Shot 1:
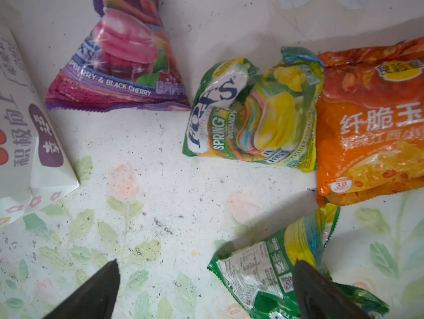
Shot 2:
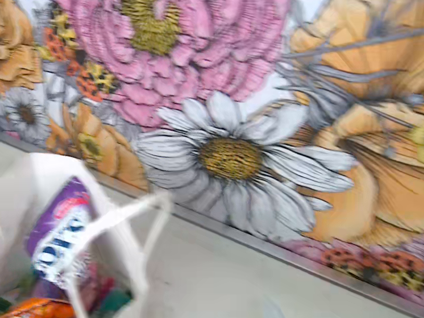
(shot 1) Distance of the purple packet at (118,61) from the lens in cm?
The depth is 15.0 cm.
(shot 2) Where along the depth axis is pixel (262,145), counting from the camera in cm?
Close to 54.2 cm.
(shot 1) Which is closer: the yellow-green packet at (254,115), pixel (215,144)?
Looks like the yellow-green packet at (254,115).
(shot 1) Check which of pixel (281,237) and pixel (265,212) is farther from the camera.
Pixel (265,212) is more distant.
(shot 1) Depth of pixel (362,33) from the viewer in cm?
18.9 cm or so.
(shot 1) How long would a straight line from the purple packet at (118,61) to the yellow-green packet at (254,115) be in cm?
roughly 11.9 cm
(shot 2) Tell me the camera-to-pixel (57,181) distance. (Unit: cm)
That's 33.9 cm.
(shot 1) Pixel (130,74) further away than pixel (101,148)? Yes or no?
no
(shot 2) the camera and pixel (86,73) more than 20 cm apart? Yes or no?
yes
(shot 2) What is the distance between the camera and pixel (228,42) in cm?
That's 47.8 cm.
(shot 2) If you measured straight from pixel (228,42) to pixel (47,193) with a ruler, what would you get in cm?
Roughly 28.7 cm.
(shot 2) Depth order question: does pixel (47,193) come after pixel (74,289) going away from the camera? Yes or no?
yes
